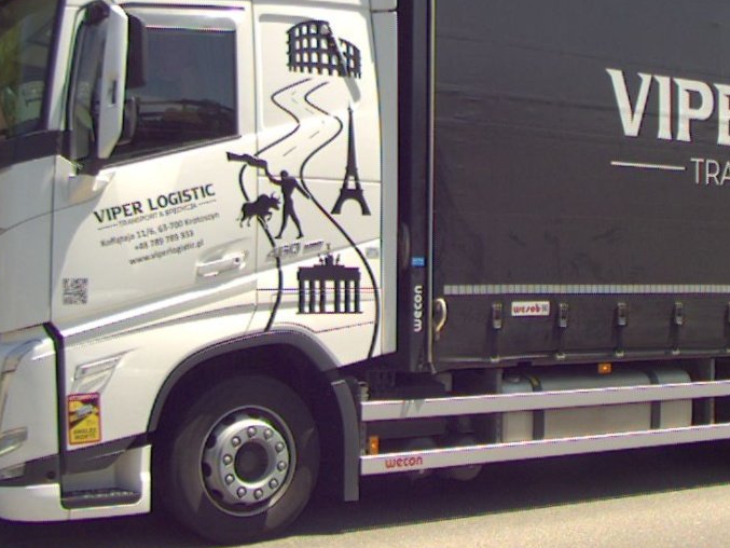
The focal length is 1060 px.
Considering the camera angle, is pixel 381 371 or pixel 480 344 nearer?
pixel 381 371

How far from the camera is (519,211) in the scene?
6.72m

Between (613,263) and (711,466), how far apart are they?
6.73 feet

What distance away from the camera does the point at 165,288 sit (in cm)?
580

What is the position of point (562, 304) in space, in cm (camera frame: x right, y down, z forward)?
(127, 19, 689)

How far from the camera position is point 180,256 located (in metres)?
5.79

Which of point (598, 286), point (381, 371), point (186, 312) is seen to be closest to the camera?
point (186, 312)

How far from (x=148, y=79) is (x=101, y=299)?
197 cm

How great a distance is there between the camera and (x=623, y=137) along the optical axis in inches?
286

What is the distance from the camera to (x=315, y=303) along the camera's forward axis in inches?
239

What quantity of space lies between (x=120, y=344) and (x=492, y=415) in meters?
2.38

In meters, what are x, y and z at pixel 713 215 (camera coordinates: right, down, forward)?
(2.44, -0.40, 7.50)

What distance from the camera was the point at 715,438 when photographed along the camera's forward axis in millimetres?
9490

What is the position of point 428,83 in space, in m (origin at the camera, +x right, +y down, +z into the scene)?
(0.39, -1.11, 6.47)

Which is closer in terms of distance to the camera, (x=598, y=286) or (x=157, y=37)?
(x=157, y=37)

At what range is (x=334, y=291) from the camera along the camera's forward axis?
6.17 metres

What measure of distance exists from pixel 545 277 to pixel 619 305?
92cm

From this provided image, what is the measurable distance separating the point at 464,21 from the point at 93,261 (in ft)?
9.13

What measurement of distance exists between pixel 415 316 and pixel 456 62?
156 centimetres

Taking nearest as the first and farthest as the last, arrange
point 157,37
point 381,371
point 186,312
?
point 186,312 < point 381,371 < point 157,37

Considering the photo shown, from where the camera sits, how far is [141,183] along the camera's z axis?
6077 mm

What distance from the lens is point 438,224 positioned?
650 cm

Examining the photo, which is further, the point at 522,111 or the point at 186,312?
the point at 522,111
